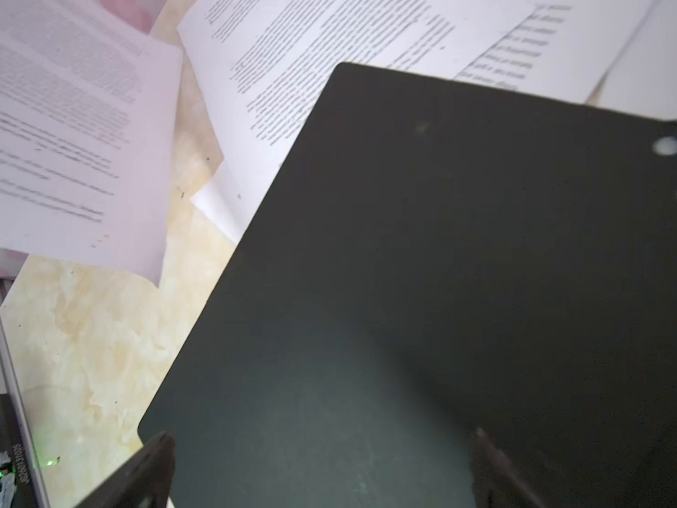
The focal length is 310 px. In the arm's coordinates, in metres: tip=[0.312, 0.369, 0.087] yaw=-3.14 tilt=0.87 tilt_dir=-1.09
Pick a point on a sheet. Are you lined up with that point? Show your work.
Sheet: at (31, 92)
Spot straight below the gripper: (384, 418)
Error right in the picture ≈ -0.223 m
Error up in the picture ≈ 0.209 m
Picture right, in the arm's axes = (cos(yaw), sin(yaw)) = (cos(-3.14), sin(-3.14)) = (-1.000, -0.002)
Picture up, in the arm's axes = (-sin(yaw), cos(yaw)) = (0.002, -1.000)
Move = error right × picture right + error up × picture up = -0.223 × (-1.000, -0.002) + 0.209 × (0.002, -1.000) = (0.223, -0.209) m
Target = tip + move = (0.312, 0.369) + (0.223, -0.209) = (0.535, 0.160) m
Length of the move = √(0.223² + (-0.209)²) = 0.306 m
Lined up (within 0.02 m)? 0.306 ≥ 0.02, so no
